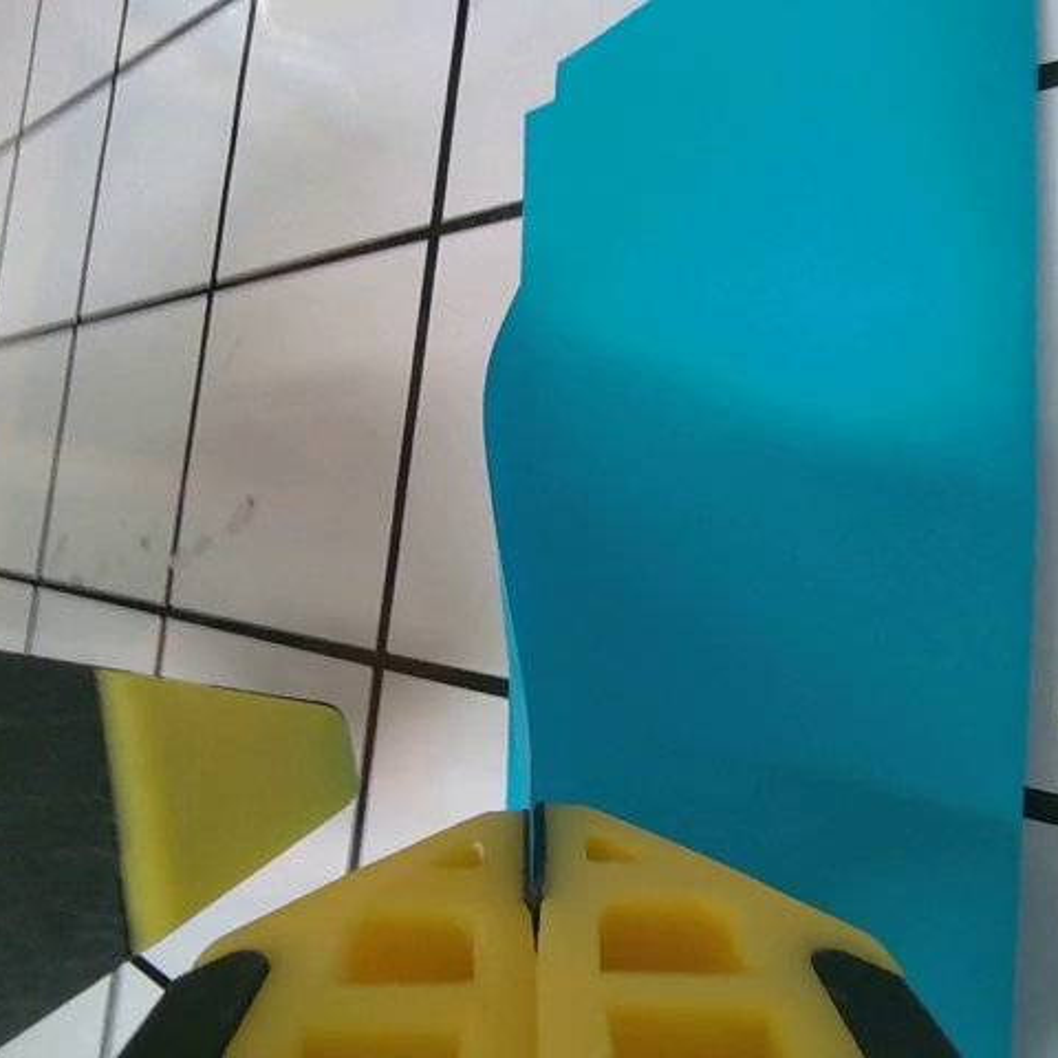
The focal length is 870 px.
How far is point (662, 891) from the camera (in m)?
0.07
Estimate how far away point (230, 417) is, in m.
0.25
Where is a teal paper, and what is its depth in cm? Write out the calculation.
Location: (761, 397)
Edge pixels: (498, 525), (1031, 529)
Size in the image = sqrt((1031 - 498)**2 + (529 - 525)**2) = 533 px
Real size ~ 9.3 cm
Distance from the camera = focal length * real size / size in the image = 870 * 9.3 / 533 = 15.2 cm
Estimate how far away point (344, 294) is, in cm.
22.3
